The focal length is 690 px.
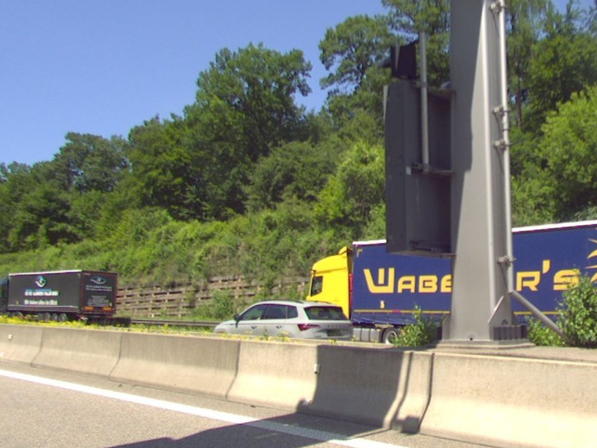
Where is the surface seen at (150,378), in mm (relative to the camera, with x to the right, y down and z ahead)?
(-2311, 2388, 11178)

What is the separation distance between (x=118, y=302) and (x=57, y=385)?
3824 cm

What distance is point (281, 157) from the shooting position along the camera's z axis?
7758 cm

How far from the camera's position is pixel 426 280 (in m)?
23.7

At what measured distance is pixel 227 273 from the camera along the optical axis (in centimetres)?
5166

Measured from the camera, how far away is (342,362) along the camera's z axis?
8.08 meters

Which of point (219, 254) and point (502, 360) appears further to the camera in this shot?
point (219, 254)

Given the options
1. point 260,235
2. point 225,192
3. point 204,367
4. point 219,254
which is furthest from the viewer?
point 225,192

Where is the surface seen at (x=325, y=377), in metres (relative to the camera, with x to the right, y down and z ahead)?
(0.34, 1.80, 8.22)

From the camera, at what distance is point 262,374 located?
9.21 metres

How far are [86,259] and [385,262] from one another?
172ft

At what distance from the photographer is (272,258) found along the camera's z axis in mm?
47808

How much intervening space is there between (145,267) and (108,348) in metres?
49.4

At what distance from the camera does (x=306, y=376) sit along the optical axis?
8568mm

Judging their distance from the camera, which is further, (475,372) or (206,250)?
(206,250)

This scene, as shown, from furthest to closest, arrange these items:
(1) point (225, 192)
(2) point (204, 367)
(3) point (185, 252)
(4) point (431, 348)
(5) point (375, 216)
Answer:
1. (1) point (225, 192)
2. (3) point (185, 252)
3. (5) point (375, 216)
4. (2) point (204, 367)
5. (4) point (431, 348)

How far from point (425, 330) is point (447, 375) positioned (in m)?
2.56

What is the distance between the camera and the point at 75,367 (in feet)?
44.0

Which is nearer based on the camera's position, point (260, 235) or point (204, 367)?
point (204, 367)

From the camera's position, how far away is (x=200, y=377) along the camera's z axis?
33.8ft

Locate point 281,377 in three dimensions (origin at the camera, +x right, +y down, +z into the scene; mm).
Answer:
(-215, 1938, 8902)

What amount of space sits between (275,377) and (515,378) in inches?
145

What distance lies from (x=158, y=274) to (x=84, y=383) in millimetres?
47882
